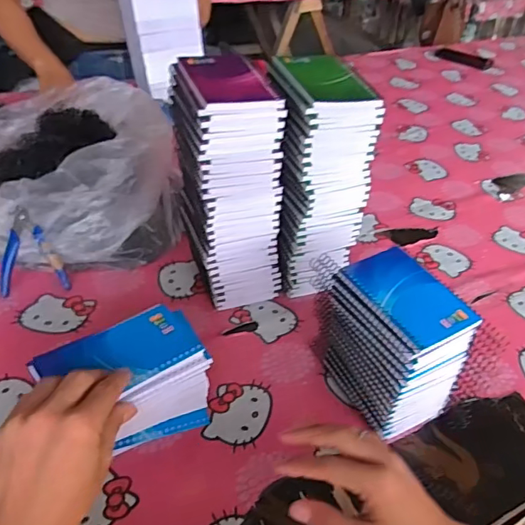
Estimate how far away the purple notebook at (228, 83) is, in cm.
52.7
